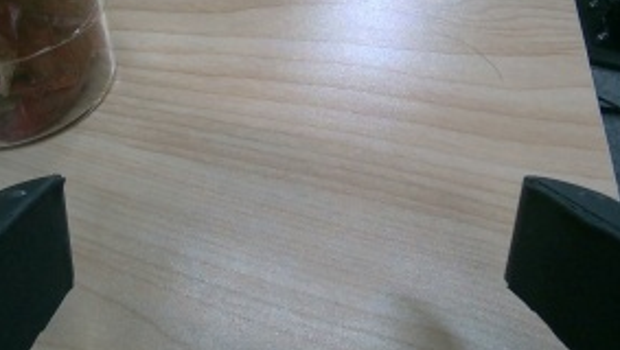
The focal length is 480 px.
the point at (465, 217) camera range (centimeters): 13.3
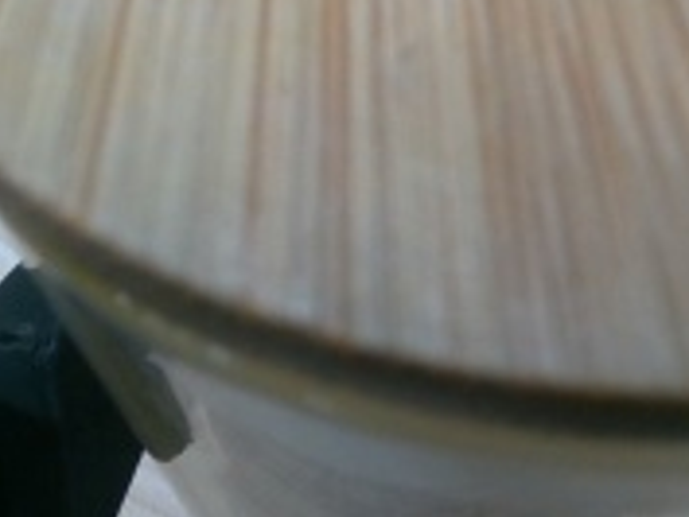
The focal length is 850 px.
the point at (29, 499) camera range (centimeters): 7.8
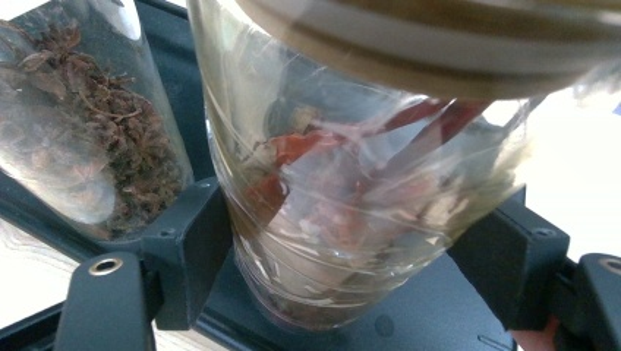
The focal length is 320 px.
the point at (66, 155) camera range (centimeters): 11.6
